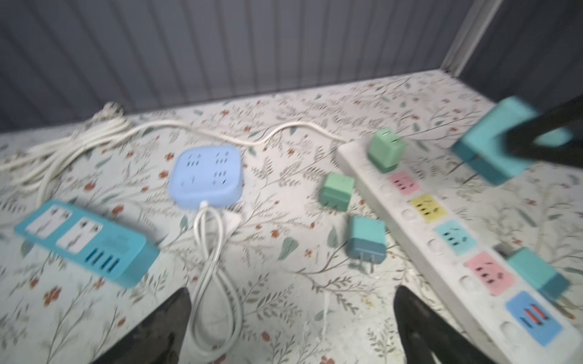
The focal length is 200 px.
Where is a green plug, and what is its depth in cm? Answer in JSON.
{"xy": [387, 146], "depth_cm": 27.0}
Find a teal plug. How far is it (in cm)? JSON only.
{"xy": [367, 240], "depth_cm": 23.9}
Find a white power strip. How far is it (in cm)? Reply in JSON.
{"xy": [444, 252], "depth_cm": 22.8}
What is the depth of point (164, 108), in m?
0.486
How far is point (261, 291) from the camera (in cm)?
23.0
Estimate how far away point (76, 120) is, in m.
0.451
